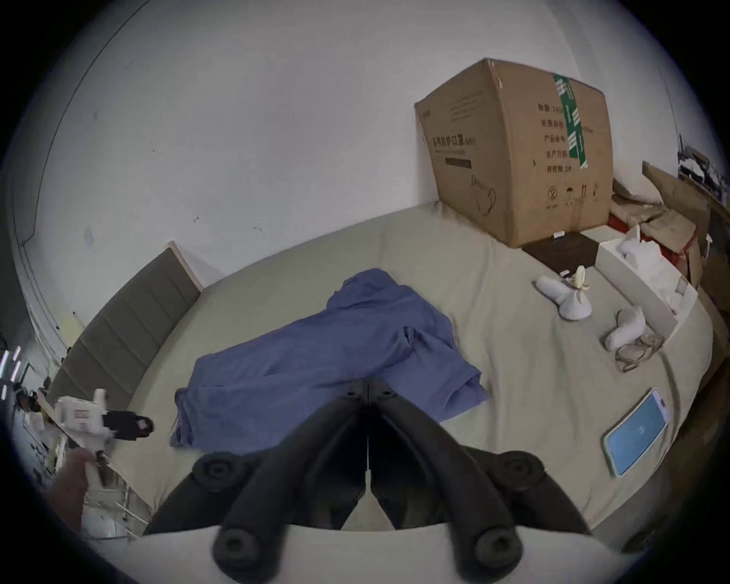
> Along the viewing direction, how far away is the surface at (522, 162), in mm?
Roughly 356 mm from the viewpoint.
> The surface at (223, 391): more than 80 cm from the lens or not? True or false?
False.
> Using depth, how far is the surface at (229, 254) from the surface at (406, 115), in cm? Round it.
About 116 cm.
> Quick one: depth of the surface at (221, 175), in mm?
818 mm.
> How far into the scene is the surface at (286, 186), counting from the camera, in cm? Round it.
Maybe 90 cm.
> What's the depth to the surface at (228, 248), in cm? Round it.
Depth: 104 cm.
